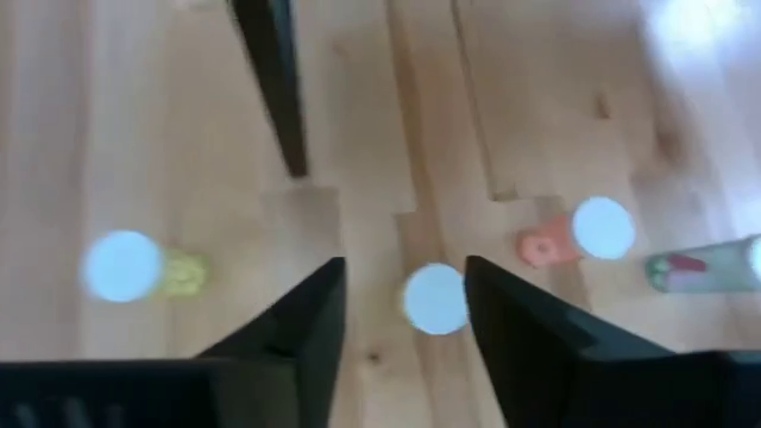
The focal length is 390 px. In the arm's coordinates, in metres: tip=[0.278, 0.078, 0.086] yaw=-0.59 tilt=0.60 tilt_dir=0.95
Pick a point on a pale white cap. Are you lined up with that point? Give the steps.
Pale white cap: at (603, 224)
Spot straight below the gripper: (404, 283)
Gap right in the image ≈ 0.081 m
Gap up in the image ≈ 0.024 m
Image right, in the arm's axes = (cos(yaw), sin(yaw)) = (cos(-0.59), sin(-0.59)) = (0.831, -0.556)
Image up, in the arm's axes = (-sin(yaw), cos(yaw)) = (0.556, 0.831)
Move = gap right * image right + gap up * image up = 0.081 * (0.831, -0.556) + 0.024 * (0.556, 0.831) = (0.081, -0.025) m
Target = tip + move = (0.278, 0.078) + (0.081, -0.025) = (0.359, 0.053) m
Distance to move = sqrt(0.081^2 + (-0.025)^2) = 0.085 m
Lined up (within 0.02 m)? 0.085 >= 0.02, so no
